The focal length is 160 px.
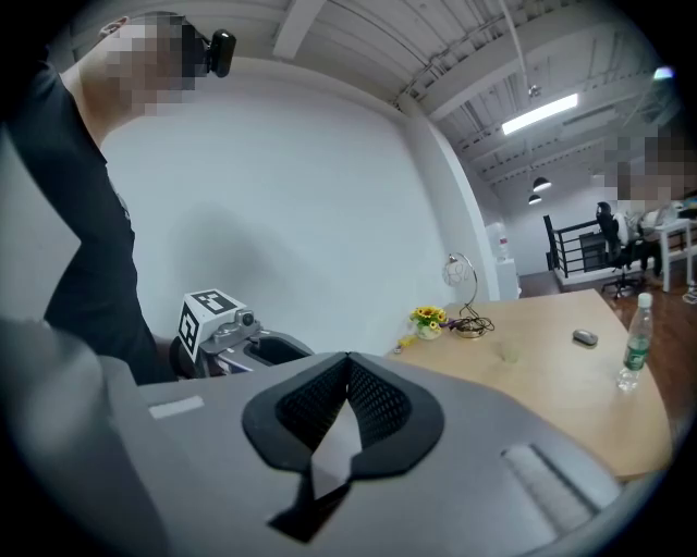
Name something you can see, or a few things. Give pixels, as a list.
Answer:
- cup (511, 351)

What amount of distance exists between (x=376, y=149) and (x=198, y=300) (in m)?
1.363

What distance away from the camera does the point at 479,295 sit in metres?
1.216

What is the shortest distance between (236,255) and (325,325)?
0.432 meters

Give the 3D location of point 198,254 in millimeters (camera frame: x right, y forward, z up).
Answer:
(-518, 449, 73)

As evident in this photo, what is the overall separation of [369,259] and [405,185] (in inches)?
29.91

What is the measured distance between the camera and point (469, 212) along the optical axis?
3.848ft

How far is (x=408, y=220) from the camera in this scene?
106.5 cm

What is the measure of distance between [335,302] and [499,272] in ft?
6.550

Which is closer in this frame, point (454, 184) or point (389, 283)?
point (389, 283)

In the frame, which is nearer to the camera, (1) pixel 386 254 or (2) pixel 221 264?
(2) pixel 221 264

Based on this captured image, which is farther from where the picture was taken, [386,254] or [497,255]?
[497,255]

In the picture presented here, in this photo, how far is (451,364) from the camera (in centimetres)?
51.9

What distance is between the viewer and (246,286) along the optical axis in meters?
0.523

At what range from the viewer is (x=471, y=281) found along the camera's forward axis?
1260 millimetres

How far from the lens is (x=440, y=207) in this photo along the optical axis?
1318 millimetres

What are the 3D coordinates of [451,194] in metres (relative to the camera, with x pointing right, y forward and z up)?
(0.899, 1.224, 0.713)

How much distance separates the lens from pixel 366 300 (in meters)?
0.776
